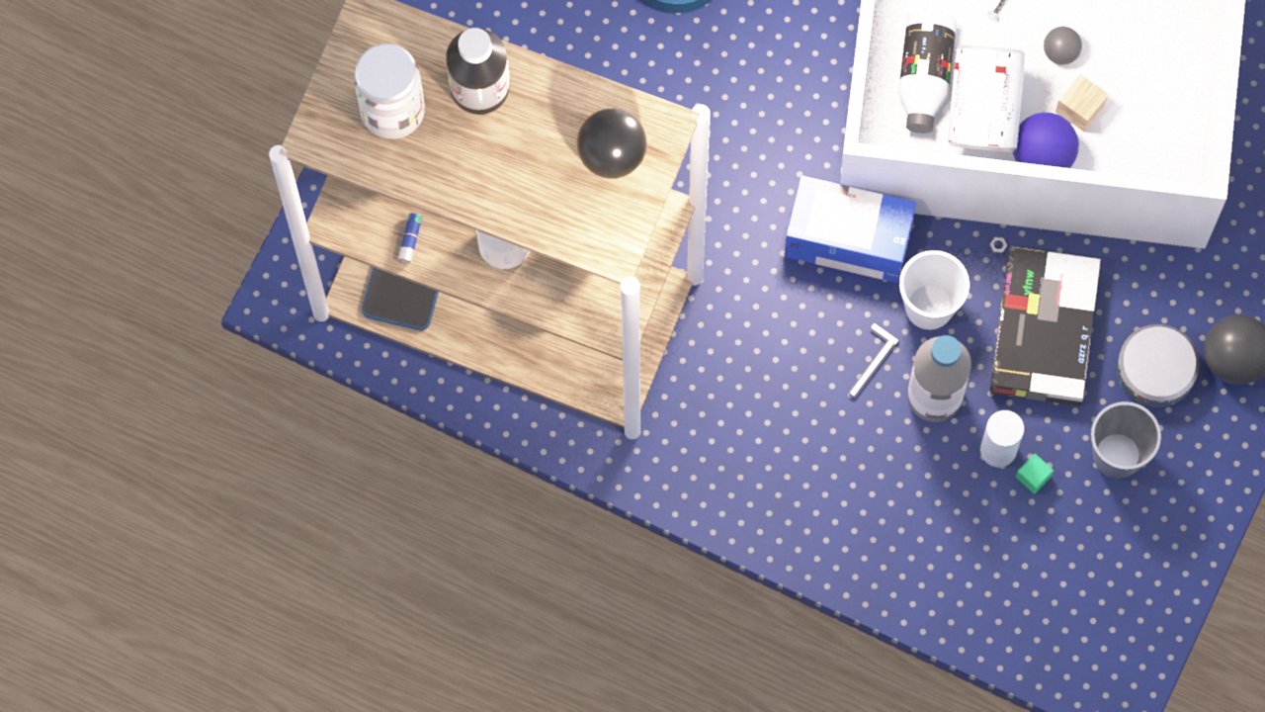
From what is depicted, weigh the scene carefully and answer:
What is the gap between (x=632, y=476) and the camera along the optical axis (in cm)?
433.5

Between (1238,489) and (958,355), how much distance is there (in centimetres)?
36.8

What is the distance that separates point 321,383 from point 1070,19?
4.047 ft

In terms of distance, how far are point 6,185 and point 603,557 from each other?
0.925 meters

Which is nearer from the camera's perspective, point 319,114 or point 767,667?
point 319,114

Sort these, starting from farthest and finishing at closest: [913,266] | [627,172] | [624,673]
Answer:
[624,673], [913,266], [627,172]

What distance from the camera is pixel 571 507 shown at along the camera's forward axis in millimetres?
5190

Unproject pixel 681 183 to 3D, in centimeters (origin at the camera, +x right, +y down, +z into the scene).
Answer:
(5.3, -18.7, 442.6)

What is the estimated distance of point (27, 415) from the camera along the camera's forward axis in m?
5.227

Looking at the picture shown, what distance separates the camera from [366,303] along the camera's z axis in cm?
437.2

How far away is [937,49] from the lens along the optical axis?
14.460 feet

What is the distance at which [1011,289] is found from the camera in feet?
14.294

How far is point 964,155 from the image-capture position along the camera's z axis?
443.0cm

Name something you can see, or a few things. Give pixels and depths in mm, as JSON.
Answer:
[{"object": "cup", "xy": [1124, 439], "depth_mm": 4340}, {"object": "battery", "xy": [409, 237], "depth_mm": 4113}]

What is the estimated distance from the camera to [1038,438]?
434.5cm

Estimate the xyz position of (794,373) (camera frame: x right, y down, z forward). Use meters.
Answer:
(0.173, 0.019, 4.366)

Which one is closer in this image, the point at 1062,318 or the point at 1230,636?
the point at 1062,318

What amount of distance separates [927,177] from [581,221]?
0.569m
